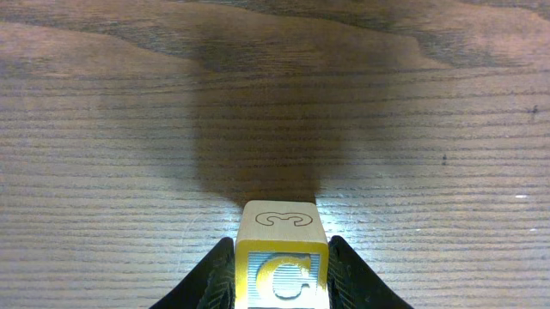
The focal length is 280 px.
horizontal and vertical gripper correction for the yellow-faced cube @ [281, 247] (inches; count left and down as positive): [-0.1, -0.4]
